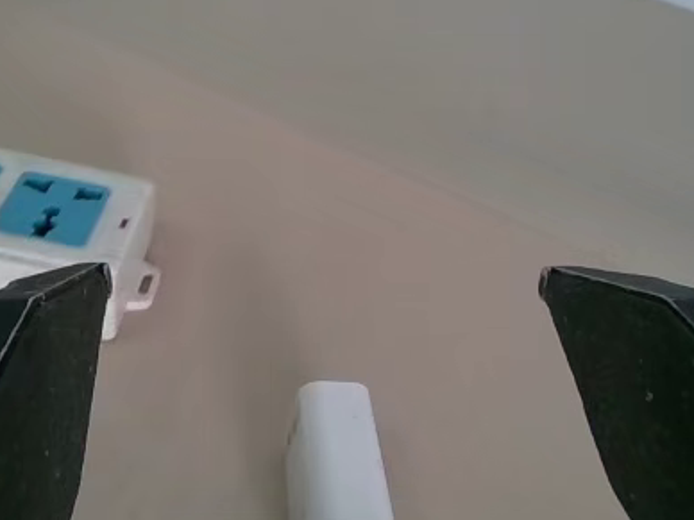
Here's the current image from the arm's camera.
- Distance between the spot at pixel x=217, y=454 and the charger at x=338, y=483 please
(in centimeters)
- Around 4.7 cm
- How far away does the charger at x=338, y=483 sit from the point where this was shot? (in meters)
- Around 0.204 m
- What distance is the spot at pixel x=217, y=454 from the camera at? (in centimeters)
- Around 22.9 cm
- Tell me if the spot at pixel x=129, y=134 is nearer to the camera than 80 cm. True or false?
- True
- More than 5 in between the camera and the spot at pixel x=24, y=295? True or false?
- False
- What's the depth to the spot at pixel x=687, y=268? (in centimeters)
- Around 36.2 cm
